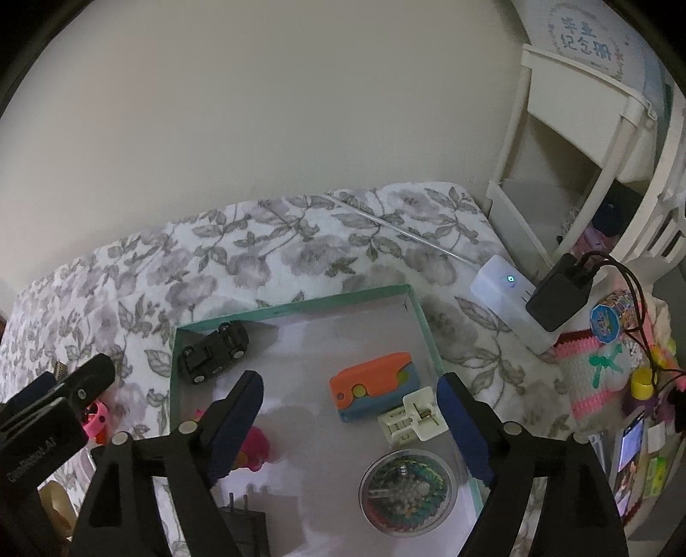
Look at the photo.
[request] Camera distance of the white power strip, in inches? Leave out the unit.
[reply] 9.0
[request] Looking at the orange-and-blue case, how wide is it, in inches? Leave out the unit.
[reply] 1.7
